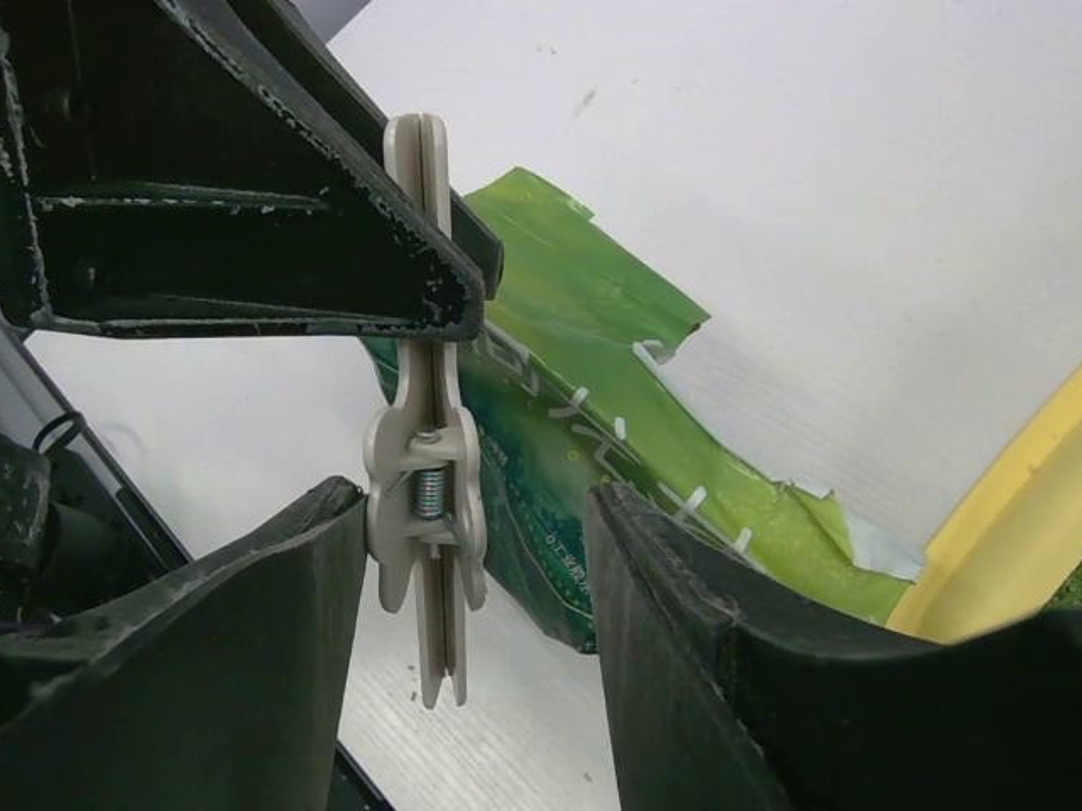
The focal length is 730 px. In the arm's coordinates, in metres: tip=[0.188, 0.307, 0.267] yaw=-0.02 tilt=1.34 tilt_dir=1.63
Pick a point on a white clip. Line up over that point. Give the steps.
White clip: pixel (420, 448)
Spot straight below the gripper: (476, 493)
Error right in the picture ~ -0.009 m
Error up in the picture ~ 0.008 m
Picture right, in the arm's axes = (cos(yaw), sin(yaw)) = (cos(-0.02), sin(-0.02)) = (1.000, -0.020)
Picture up, in the arm's axes = (-sin(yaw), cos(yaw)) = (0.020, 1.000)
Move = error right * picture right + error up * picture up = -0.009 * (1.000, -0.020) + 0.008 * (0.020, 1.000) = (-0.009, 0.008) m
Target = tip + move = (0.188, 0.307) + (-0.009, 0.008) = (0.179, 0.315) m
Distance to move = sqrt((-0.009)**2 + 0.008**2) = 0.012 m
Already lined up (within 0.02 m)? 0.012 < 0.02, so yes
